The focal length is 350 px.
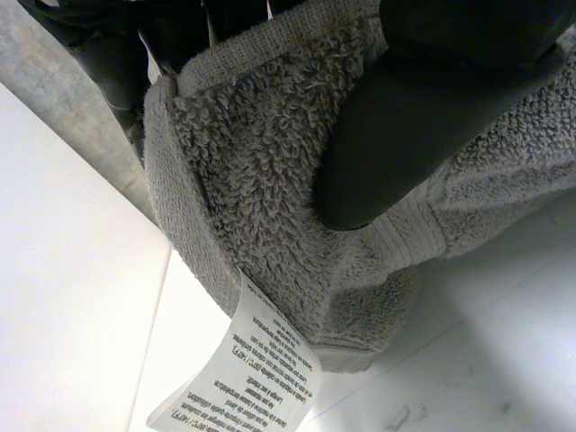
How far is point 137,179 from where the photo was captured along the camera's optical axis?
26.93 inches

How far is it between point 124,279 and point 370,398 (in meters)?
0.41

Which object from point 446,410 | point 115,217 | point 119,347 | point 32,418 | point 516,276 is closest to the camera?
point 446,410

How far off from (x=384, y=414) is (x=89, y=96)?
658 millimetres

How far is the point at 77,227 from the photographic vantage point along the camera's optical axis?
0.50m

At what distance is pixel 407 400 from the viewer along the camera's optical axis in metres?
0.20

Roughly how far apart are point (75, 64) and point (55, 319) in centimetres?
43.7

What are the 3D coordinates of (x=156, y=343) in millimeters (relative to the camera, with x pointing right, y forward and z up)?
(-171, 452, -160)

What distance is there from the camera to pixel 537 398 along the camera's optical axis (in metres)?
0.17

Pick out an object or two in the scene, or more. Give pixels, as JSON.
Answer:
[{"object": "care label", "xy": [256, 368]}]

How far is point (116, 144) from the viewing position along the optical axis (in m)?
0.65

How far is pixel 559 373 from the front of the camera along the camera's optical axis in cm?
16.6

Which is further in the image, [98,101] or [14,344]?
[98,101]

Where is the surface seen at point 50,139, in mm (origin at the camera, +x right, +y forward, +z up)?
(-398, 585, 134)

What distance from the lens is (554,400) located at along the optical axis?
0.526 feet

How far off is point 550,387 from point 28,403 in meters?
0.38

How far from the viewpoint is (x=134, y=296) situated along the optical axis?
1.654 ft

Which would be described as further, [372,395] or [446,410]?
[372,395]
